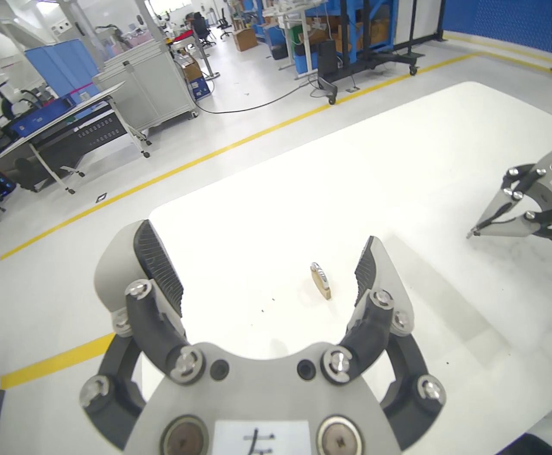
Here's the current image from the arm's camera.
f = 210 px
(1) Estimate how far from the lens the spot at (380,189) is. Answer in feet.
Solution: 1.3 ft
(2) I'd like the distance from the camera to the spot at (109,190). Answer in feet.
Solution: 7.6 ft
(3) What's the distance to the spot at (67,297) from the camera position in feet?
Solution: 5.0 ft
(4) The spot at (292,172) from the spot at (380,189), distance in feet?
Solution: 0.6 ft
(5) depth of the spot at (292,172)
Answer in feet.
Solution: 1.6 ft
